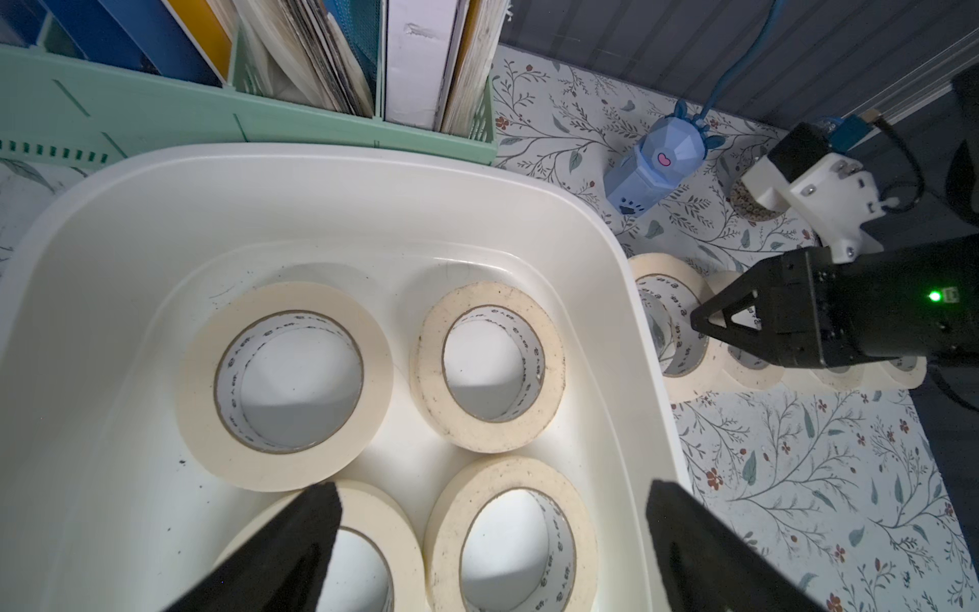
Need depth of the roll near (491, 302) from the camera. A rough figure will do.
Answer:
265 mm
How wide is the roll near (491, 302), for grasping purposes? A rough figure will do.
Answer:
115 mm
